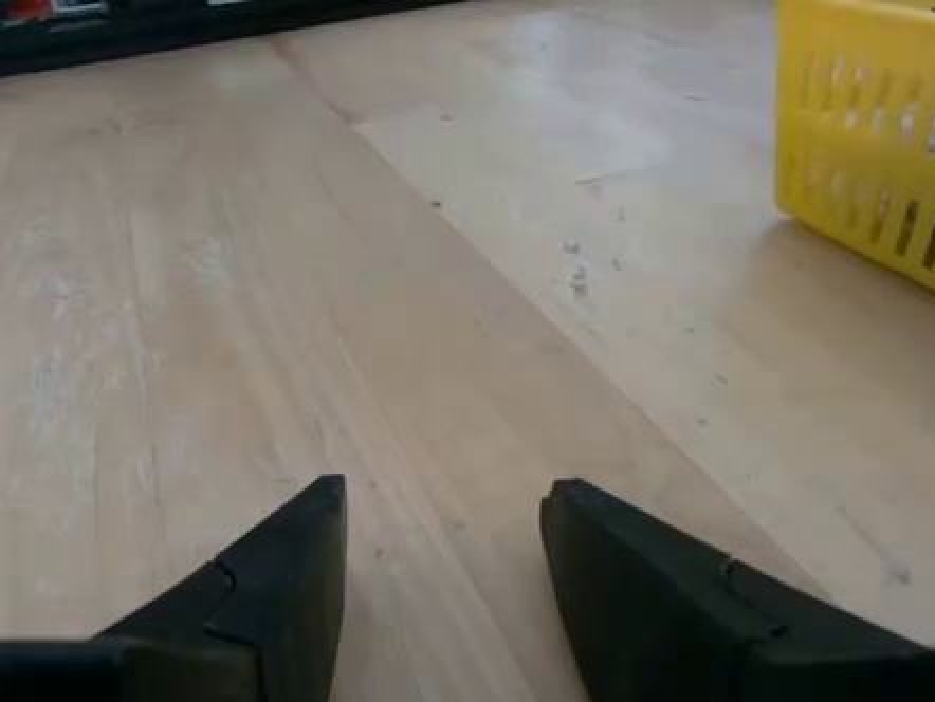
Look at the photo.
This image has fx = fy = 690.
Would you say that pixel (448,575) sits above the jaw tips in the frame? No.
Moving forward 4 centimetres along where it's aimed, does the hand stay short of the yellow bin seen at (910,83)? Yes
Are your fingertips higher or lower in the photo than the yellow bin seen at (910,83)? In the photo, the fingertips appear lower than the yellow bin seen at (910,83).
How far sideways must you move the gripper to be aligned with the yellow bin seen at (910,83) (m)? Estimate: 0.10 metres to the right.
